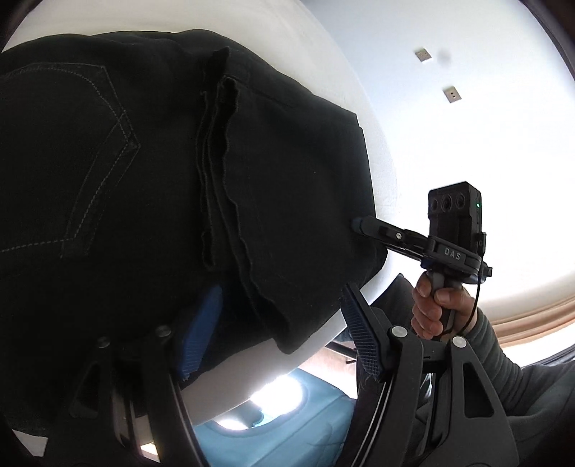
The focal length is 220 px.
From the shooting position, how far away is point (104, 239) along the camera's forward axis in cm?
7.9

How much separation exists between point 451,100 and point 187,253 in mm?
1484

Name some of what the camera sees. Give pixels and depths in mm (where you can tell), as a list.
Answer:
- grey sleeve (503,363)
- black pants (151,187): 100 mm
- stitched back pocket (90,161)
- white bed (377,151)

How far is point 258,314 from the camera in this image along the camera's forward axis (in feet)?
0.41

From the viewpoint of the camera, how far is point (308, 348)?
15.0 centimetres

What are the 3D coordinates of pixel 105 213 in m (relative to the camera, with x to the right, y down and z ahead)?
(-0.086, -0.009, 0.081)

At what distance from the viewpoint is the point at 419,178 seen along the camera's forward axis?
1092 mm

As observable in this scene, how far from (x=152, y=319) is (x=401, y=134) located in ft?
4.69

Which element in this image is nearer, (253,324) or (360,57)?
(253,324)

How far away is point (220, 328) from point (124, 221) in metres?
0.07

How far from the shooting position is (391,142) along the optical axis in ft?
3.79

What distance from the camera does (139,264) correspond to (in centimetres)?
8.9

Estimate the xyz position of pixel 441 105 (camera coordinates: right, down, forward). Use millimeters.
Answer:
(929, -741, 888)

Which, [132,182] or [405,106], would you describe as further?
[405,106]

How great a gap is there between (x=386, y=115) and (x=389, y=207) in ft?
3.67

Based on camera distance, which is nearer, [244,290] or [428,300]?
[244,290]

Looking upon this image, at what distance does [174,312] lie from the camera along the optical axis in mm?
94

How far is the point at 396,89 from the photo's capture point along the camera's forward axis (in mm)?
1042
